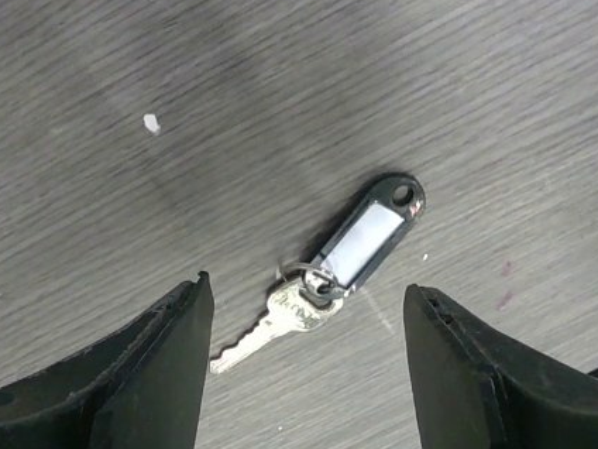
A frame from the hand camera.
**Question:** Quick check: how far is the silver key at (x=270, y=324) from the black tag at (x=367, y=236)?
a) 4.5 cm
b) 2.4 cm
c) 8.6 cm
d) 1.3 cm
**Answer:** a)

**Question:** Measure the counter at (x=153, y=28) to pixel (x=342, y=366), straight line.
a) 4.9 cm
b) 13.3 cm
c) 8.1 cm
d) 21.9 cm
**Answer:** b)

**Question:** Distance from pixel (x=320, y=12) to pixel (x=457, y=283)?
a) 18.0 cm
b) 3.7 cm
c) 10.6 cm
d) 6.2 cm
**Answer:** c)

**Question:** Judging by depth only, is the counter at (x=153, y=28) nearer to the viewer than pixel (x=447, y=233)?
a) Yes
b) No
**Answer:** a)

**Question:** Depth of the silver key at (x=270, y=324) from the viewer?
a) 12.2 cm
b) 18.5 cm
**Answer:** b)

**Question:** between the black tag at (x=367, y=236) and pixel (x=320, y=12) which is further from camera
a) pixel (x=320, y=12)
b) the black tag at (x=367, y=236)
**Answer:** b)

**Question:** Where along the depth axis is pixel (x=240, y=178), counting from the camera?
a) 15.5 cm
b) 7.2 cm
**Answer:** a)

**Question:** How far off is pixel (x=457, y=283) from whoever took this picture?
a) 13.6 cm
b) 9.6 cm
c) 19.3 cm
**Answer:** c)

